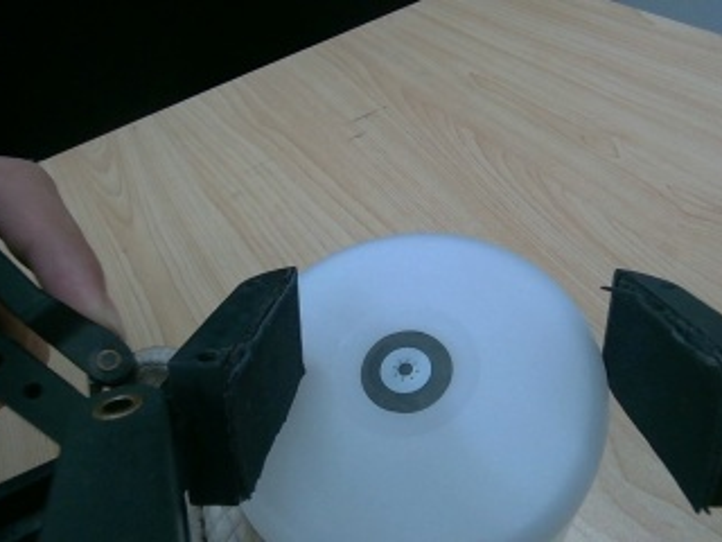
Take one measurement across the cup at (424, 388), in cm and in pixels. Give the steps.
Real span ~ 5.5 cm
Endpoints: (301, 388), (605, 388)
Span in pixels = 605 - 301 = 304 px
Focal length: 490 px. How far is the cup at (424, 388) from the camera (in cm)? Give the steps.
Distance from the camera = focal length * real span / span in pixels = 490 * 5.5 / 304 = 8.9 cm
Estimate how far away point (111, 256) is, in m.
0.320
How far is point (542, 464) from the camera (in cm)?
7.9
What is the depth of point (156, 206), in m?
0.349
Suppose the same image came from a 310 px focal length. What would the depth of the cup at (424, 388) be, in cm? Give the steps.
Distance from the camera = focal length * real span / span in pixels = 310 * 5.5 / 304 = 5.6 cm
